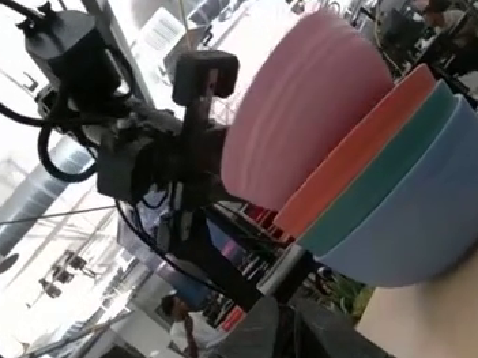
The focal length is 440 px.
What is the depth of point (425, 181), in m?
0.253
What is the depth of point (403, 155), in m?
0.256
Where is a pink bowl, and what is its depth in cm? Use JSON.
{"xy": [320, 82], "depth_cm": 27.3}
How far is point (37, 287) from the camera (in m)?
4.249
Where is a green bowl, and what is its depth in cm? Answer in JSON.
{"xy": [387, 169], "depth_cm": 26.0}
